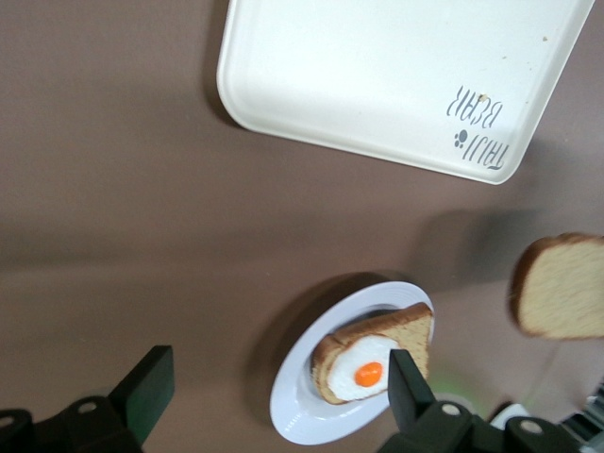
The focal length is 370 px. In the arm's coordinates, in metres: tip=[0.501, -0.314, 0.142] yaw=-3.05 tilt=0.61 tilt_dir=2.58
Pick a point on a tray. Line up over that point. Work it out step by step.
Tray: pixel (378, 85)
Going straight down, the gripper lands at: (196, 240)
Gap right in the image ≈ 0.167 m
Gap up in the image ≈ 0.104 m
Image right, in the arm's axes = (cos(yaw), sin(yaw)) = (cos(-3.05), sin(-3.05)) = (-0.996, -0.091)
Image up, in the arm's axes = (-sin(yaw), cos(yaw)) = (0.091, -0.996)
Move = gap right * image right + gap up * image up = 0.167 * (-0.996, -0.091) + 0.104 * (0.091, -0.996) = (-0.157, -0.119) m
New position = tip + move = (0.501, -0.314) + (-0.157, -0.119) = (0.344, -0.433) m
Length of the move = sqrt((-0.157)^2 + (-0.119)^2) = 0.197 m
Lined up before the move (within 0.02 m)? 0.197 >= 0.02, so no
